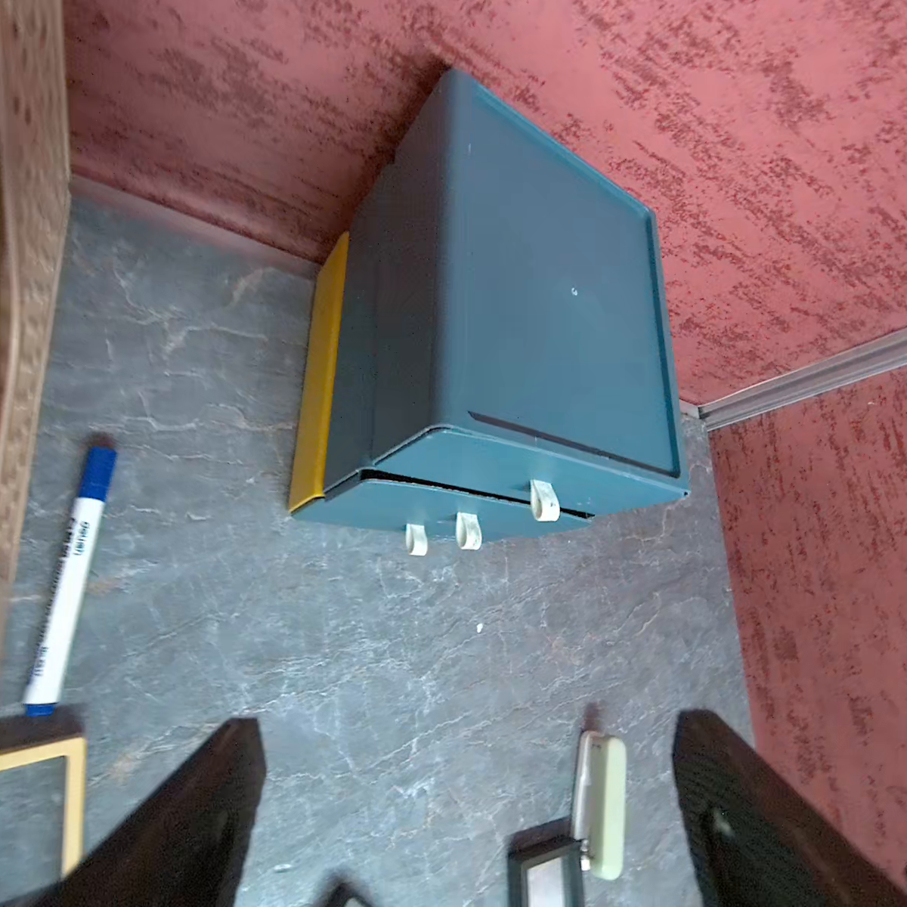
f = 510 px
Was the camera aimed too far left to have the yellow strip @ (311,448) centred?
no
If the yellow strip is the target, which direction of camera turn would correct the aim, right or left?
left
